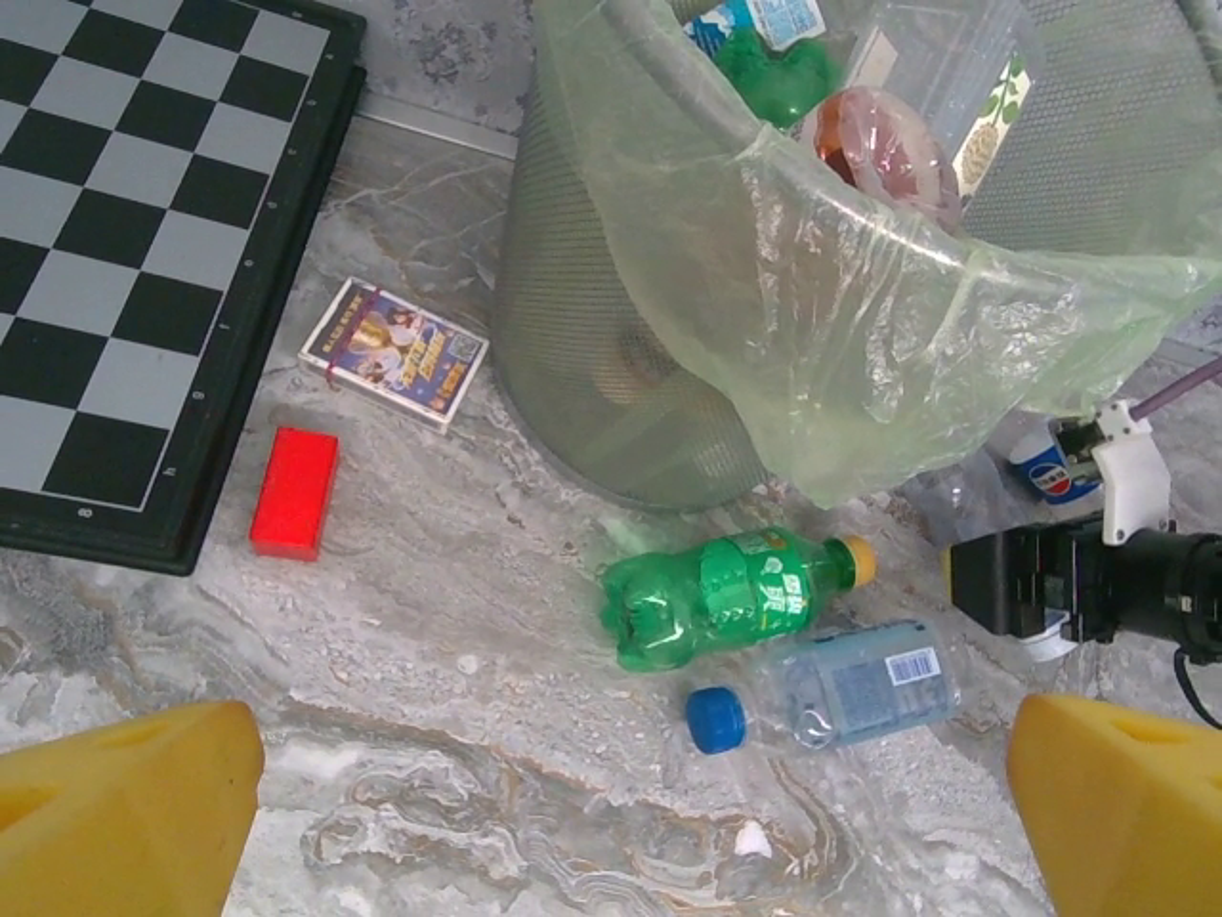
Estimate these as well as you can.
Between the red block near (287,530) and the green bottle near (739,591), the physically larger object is the green bottle.
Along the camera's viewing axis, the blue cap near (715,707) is 378 millimeters out.
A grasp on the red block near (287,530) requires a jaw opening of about 31 millimeters.
